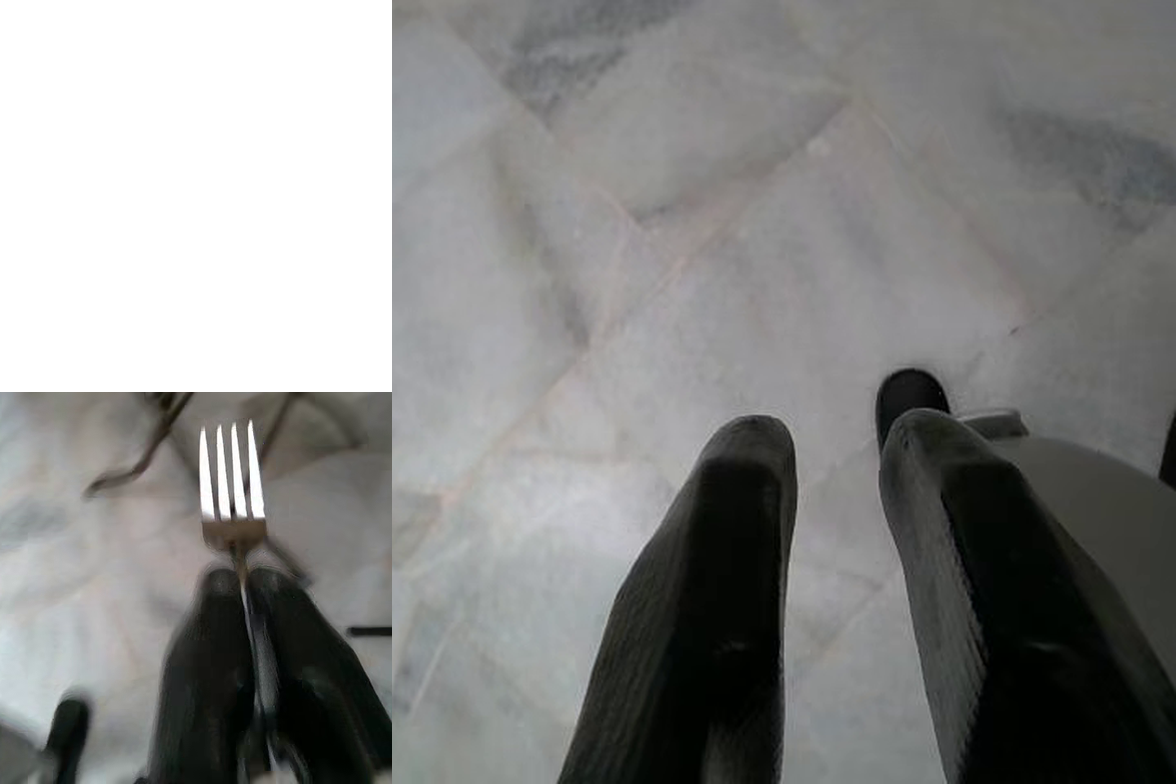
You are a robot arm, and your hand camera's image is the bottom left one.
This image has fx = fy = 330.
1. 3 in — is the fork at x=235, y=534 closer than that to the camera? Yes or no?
No
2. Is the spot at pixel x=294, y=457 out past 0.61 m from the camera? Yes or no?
Yes
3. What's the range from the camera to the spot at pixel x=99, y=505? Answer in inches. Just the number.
35.7
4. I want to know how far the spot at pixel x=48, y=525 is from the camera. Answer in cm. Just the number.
90.8
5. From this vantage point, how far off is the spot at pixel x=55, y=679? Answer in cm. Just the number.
72.9
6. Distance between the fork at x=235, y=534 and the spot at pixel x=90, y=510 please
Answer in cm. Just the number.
87.0
